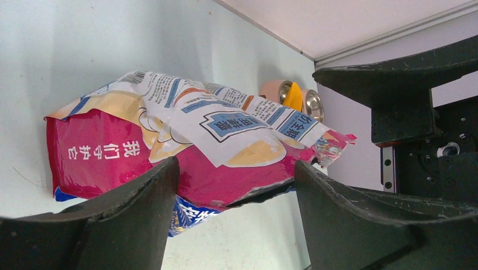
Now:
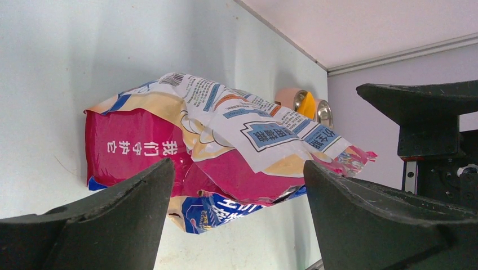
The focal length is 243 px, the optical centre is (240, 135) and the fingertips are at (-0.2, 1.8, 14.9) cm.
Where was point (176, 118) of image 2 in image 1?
[134, 116]
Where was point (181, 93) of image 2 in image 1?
[142, 91]
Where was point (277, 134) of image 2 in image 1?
[242, 123]
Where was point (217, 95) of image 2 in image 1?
[178, 90]
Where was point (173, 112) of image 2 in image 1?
[131, 110]
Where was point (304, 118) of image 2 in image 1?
[279, 107]
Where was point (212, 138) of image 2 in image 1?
[170, 135]
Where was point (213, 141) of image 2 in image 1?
[170, 139]
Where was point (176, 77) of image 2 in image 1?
[138, 75]
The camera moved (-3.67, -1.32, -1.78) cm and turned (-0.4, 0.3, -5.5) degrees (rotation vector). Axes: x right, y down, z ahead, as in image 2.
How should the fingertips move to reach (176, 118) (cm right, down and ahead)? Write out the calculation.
In image 1: (134, 116)
Lens distortion: small
With the camera's turn undone = (134, 116) rotated by (0.4, -0.3, 5.5) degrees = (135, 104)
Disparity in x = 135 - 176 = -41 px
Pixels from centre = 135 - 240 = -105 px
Depth = (focal length · move right - pixels from centre · move ahead) / disparity = (243 · (-3.67) - (-105) · (-1.78)) / (-41) = (-891.81 - 186.9) / (-41) = -1078.71 / (-41) = 26.3 cm
Right of the camera = (x - centre x) · depth / focal length = (176 - 240) · 26.3 / 243 = -6.9 cm
Down from the camera = (y - centre y) · depth / focal length = (118 - 135) · 26.3 / 243 = -1.8 cm
Offset = (right, down, depth) - fingertips = (-6.9, -1.8, 26.3) - (-0.2, 1.8, 14.9) = (-6.7, -3.6, 11.4) cm
If I closed now, would that point be between the fingertips? no
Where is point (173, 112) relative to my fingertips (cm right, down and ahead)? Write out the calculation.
In image 1: (131, 110)
Lens distortion: small
With the camera's turn undone = (131, 110) rotated by (0.4, -0.3, 5.5) degrees = (132, 98)
Disparity in x = 132 - 173 = -41 px
Pixels from centre = 132 - 240 = -108 px
Depth = (focal length · move right - pixels from centre · move ahead) / disparity = (243 · (-3.67) - (-108) · (-1.78)) / (-41) = (-891.81 - 192.24) / (-41) = -1084.05 / (-41) = 26.4 cm
Right of the camera = (x - centre x) · depth / focal length = (173 - 240) · 26.4 / 243 = -7.3 cm
Down from the camera = (y - centre y) · depth / focal length = (112 - 135) · 26.4 / 243 = -2.5 cm
Offset = (right, down, depth) - fingertips = (-7.3, -2.5, 26.4) - (-0.2, 1.8, 14.9) = (-7.1, -4.3, 11.5) cm
If I closed now, would that point be between the fingertips? no
